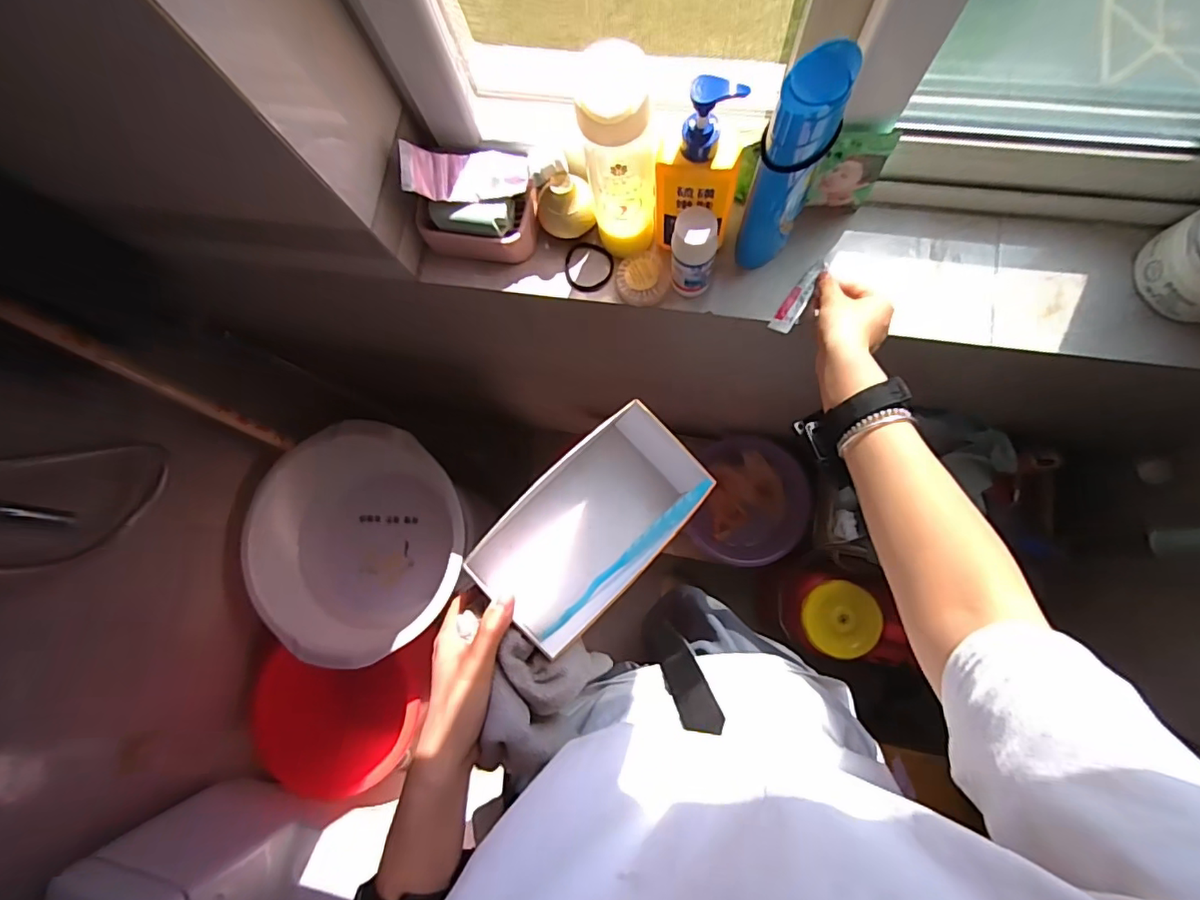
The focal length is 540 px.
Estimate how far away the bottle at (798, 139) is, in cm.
45.3
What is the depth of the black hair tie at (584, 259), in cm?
58.2
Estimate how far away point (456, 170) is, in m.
0.512
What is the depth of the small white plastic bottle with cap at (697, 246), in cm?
51.5
